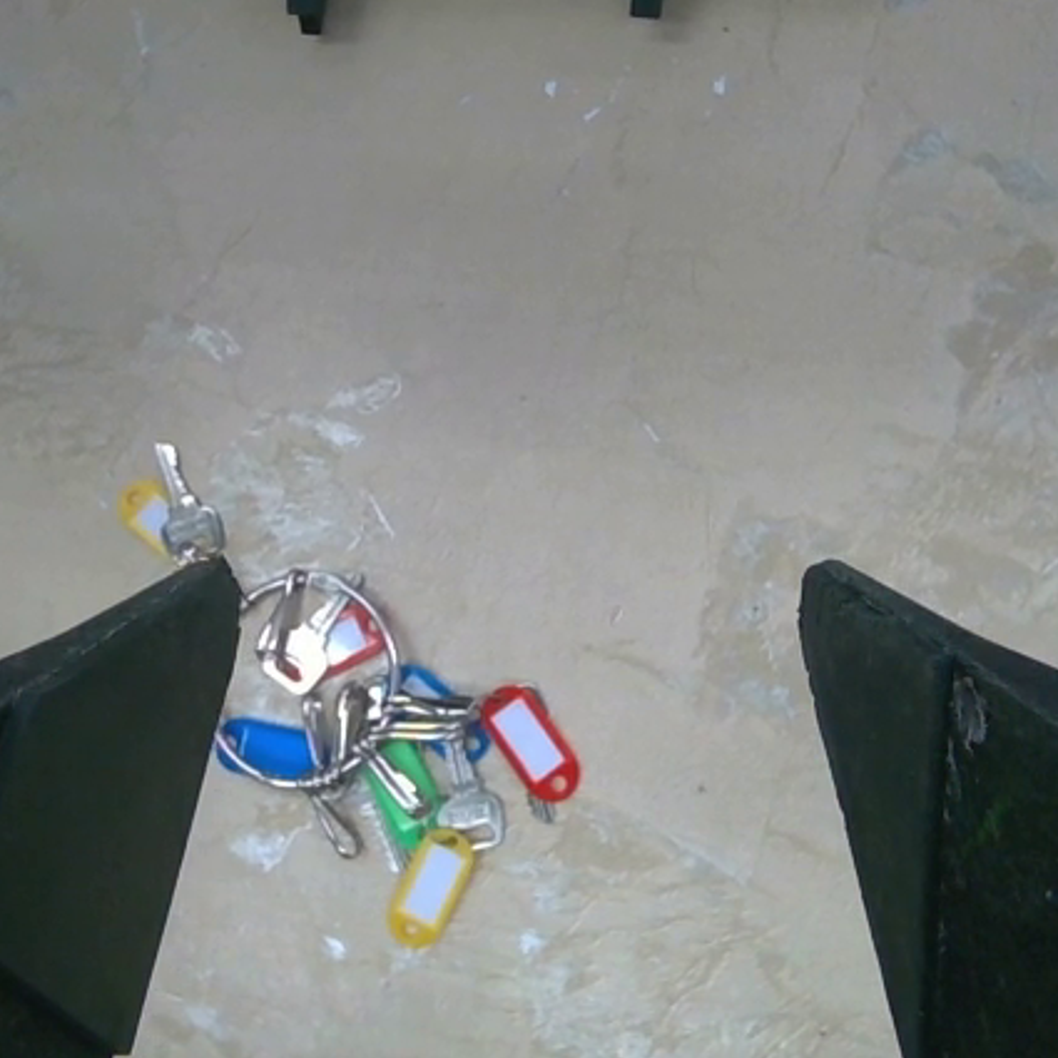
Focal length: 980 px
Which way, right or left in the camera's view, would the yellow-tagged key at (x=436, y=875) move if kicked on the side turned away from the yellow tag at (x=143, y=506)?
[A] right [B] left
B
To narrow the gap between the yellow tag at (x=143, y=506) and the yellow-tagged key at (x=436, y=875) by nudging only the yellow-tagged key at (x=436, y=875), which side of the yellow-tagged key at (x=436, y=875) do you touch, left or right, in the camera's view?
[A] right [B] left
A
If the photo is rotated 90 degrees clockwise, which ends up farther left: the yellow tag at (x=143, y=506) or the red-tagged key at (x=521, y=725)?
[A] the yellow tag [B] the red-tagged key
B
